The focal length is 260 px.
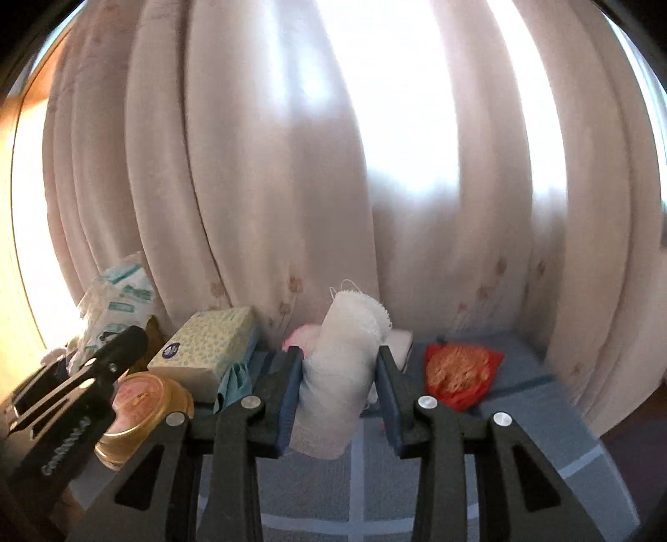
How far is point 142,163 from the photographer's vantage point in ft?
0.700

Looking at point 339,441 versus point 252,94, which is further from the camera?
point 252,94

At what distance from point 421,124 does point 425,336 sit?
23.7 centimetres

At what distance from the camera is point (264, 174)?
22.4 cm

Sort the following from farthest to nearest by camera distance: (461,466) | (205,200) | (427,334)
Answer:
(427,334)
(205,200)
(461,466)

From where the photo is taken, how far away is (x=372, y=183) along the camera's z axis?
22.6cm

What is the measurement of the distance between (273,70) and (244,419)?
26.1 centimetres

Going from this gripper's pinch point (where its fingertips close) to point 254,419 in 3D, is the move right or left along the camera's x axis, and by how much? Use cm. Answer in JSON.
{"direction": "left", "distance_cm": 2.6}

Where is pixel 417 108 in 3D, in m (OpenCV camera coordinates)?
(0.077, -0.171, 0.192)

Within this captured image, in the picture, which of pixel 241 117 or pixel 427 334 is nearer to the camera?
pixel 241 117

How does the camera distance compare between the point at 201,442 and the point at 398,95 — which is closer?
the point at 201,442

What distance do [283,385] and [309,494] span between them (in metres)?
0.119

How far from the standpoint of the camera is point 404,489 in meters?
0.130

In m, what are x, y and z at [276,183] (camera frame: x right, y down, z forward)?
(-0.057, -0.099, 0.225)

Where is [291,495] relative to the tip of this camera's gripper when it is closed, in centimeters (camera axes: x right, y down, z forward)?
(-3.2, 10.8, 0.4)

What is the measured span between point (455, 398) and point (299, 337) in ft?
0.496

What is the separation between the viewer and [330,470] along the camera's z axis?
0.153m

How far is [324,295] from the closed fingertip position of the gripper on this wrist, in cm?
14.7

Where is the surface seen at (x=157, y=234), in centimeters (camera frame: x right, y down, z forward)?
(-22.0, -6.5, 25.6)

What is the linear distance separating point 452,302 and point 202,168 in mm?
320

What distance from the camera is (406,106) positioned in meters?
0.194

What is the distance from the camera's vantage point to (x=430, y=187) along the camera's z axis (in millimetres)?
224

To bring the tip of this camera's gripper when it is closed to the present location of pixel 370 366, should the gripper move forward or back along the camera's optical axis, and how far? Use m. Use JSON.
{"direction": "back", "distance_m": 0.025}

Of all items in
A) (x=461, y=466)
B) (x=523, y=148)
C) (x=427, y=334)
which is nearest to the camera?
(x=461, y=466)

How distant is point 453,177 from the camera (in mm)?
217

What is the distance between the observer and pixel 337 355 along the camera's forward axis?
0.105m

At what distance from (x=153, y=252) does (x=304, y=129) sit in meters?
0.236
